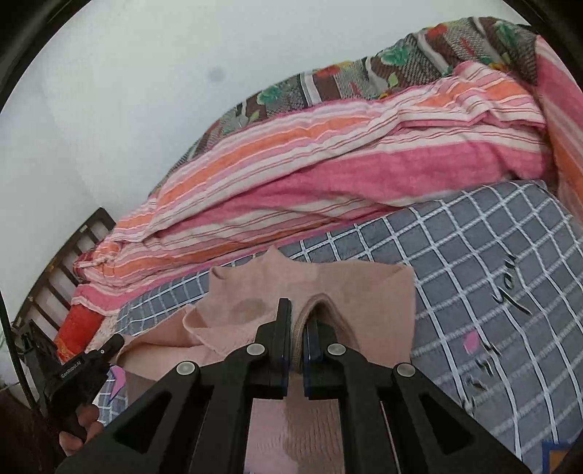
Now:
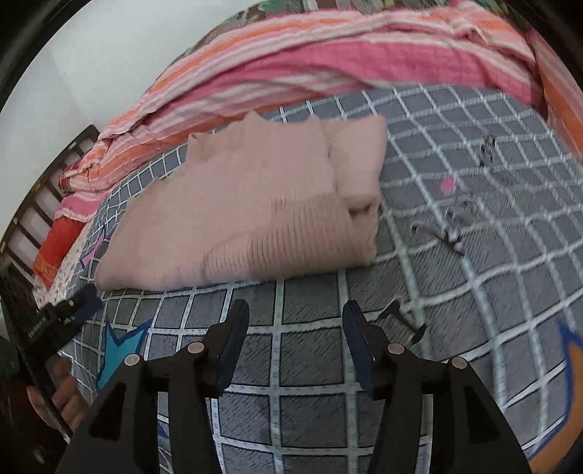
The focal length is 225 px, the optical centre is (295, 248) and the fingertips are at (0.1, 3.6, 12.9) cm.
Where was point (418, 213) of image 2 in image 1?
[443, 383]
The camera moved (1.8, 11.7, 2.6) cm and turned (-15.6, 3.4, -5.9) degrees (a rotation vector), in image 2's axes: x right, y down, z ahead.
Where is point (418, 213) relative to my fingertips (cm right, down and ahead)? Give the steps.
Match in image 1: (443, 383)
Lens distortion: too large to triangulate
Depth ≈ 15.2 cm
Right of the camera ≈ 9.3 cm
Down from the camera ≈ -2.7 cm
Offset = (right, down, depth) − fingertips = (9.3, -2.7, 15.2) − (0.1, 3.6, 12.9) = (9.2, -6.3, 2.3) cm
Would the fingertips close on that exact spot? no
